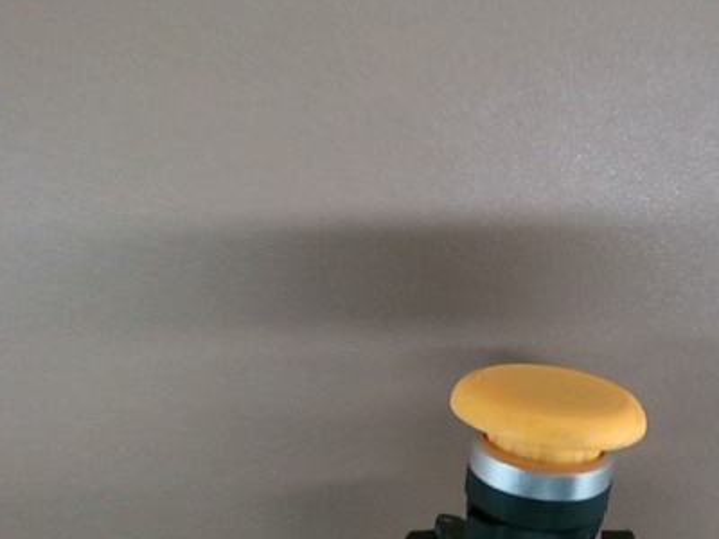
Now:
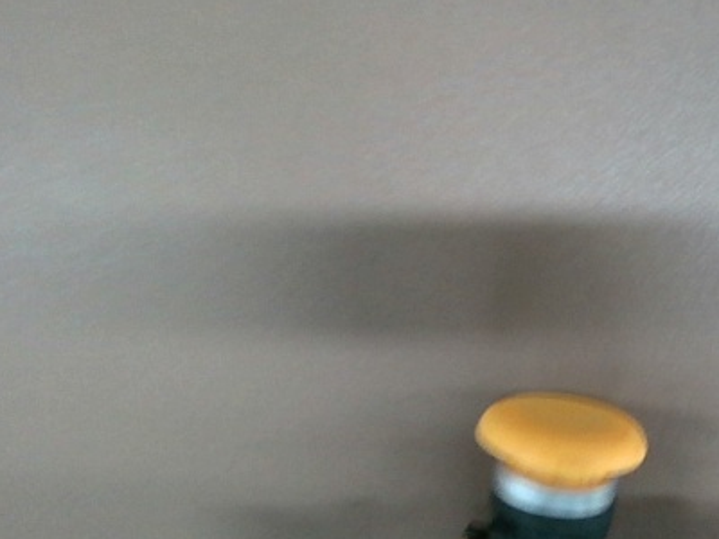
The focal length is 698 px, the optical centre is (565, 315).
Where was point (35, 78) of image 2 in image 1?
[48, 43]
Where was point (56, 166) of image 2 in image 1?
[75, 126]
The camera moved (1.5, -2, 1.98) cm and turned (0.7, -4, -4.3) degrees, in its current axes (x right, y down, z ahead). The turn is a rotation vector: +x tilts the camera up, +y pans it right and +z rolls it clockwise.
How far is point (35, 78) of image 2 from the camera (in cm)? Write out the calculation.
Same point in image 1: (48, 43)
Lens distortion: small
With the camera's turn undone = (48, 43) rotated by (-0.7, 4, 4.3) degrees = (142, 31)
Shift in x = 142 - 35 = 107 px
Pixels from centre = 142 - 565 = -423 px
Depth = (focal length * move right - pixels from centre * move ahead) / shift = (698 * 1.5 - (-423) * 1.98) / 107 = (1047 - (-837.54)) / 107 = 1884.54 / 107 = 17.6 cm
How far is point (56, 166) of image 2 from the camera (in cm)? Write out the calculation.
Same point in image 1: (75, 126)
Lens distortion: small
With the camera's turn undone = (75, 126) rotated by (-0.7, 4, 4.3) degrees = (160, 110)
Shift in x = 160 - 56 = 104 px
Pixels from centre = 160 - 565 = -405 px
Depth = (focal length * move right - pixels from centre * move ahead) / shift = (698 * 1.5 - (-405) * 1.98) / 104 = (1047 - (-801.9)) / 104 = 1848.9 / 104 = 17.8 cm
